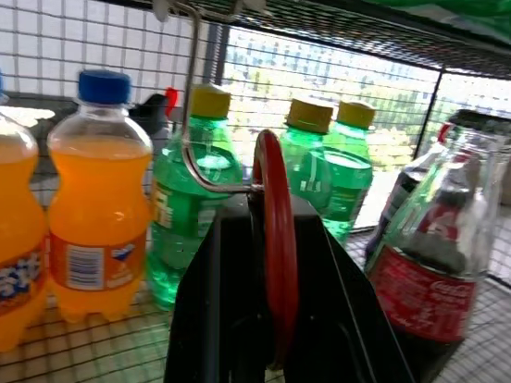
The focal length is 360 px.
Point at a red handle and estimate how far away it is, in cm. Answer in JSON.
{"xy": [274, 191], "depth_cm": 6.7}
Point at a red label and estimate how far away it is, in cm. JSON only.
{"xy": [426, 302], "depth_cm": 17.4}
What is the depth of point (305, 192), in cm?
25.5
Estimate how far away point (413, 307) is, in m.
0.18
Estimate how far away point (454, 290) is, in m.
0.17
